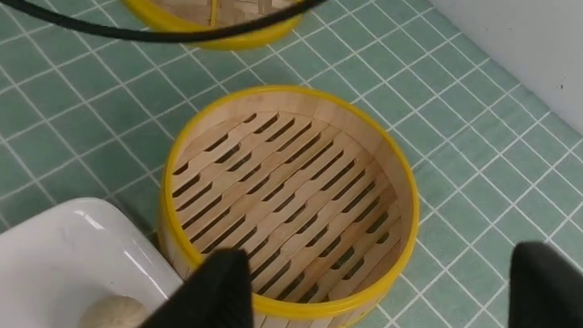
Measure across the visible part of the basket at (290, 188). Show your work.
True span: about 22.2 cm
Edges: (186, 125), (389, 288)
Span in the image = sqrt((389 - 186)^2 + (288 - 125)^2) = 260 px
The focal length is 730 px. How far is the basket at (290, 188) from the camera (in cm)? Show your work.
Depth = focal length * true span / span in the image = 730 * 22.2 / 260 = 62.3 cm
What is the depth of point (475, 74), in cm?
88.7
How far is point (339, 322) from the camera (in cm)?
60.1
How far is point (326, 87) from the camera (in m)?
0.808
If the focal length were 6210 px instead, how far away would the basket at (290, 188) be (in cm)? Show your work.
Depth = focal length * true span / span in the image = 6210 * 22.2 / 260 = 530.2 cm
